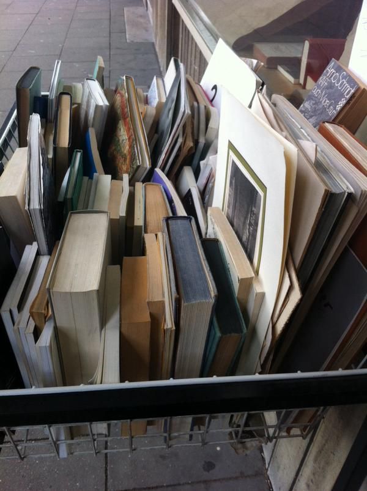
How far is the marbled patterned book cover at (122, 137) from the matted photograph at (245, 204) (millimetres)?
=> Approximately 262mm.
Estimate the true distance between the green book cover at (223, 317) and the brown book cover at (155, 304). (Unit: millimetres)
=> Approximately 69mm.
